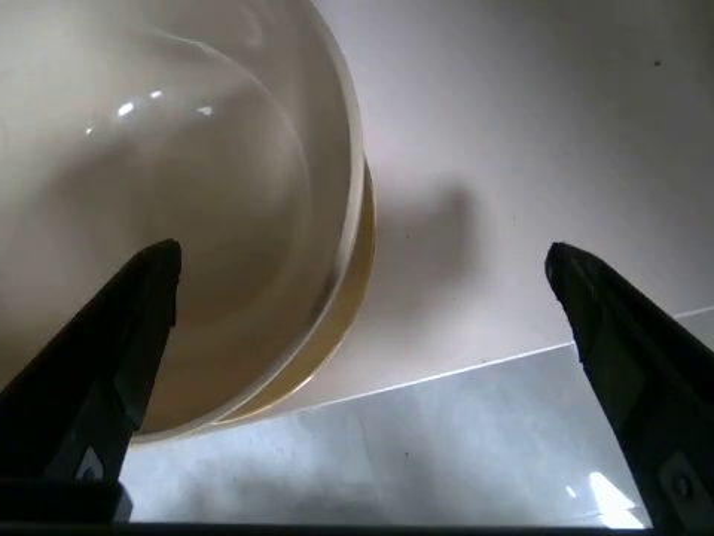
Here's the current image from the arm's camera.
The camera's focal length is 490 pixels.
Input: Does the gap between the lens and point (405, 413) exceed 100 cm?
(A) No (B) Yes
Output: A
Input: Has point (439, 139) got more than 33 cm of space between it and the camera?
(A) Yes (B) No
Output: B
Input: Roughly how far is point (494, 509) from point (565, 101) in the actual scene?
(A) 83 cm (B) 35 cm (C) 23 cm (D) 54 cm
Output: D
